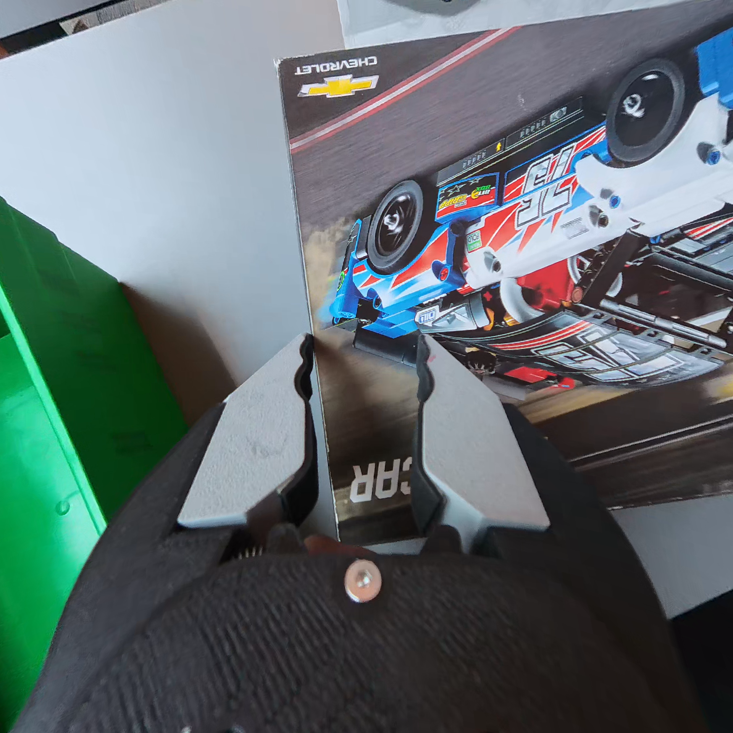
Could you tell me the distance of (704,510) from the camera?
0.669 ft

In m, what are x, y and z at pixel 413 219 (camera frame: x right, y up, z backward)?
(0.025, 0.077, -0.162)

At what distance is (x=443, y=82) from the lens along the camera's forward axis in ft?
0.563

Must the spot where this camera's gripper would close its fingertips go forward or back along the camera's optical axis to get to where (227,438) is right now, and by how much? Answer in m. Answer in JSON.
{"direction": "back", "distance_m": 0.072}

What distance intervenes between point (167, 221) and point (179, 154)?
5.8 centimetres

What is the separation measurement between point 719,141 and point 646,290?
0.316 ft

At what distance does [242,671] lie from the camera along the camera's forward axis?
41 millimetres

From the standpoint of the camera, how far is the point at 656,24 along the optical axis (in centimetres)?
17.5

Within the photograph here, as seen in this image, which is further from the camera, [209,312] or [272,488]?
[209,312]

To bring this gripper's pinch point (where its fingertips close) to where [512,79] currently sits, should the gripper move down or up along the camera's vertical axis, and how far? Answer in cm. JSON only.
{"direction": "up", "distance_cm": 14.6}

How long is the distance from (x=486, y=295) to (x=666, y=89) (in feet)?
0.518

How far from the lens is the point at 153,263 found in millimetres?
233

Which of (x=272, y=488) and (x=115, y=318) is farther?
(x=115, y=318)

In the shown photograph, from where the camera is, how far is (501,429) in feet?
0.274

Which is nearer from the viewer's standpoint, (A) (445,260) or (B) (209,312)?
(A) (445,260)

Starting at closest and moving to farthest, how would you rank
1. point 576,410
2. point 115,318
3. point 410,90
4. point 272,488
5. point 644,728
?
point 644,728, point 272,488, point 576,410, point 410,90, point 115,318

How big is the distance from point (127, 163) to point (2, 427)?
0.706 feet

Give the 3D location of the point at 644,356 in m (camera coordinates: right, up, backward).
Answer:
(0.137, 0.005, -0.151)

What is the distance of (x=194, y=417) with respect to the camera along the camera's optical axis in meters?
0.218

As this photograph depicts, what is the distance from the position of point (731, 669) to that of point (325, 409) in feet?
1.064

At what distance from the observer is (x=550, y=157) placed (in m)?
0.167

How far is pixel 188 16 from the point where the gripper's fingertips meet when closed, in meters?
0.338

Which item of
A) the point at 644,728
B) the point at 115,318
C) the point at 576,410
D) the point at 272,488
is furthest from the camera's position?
the point at 115,318

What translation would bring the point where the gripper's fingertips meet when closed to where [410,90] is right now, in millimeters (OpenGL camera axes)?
(25, 138, -19)

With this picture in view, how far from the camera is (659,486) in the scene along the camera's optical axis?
14.0 centimetres

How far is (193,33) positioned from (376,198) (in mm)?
262

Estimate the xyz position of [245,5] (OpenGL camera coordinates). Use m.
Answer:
(-0.103, 0.308, -0.262)
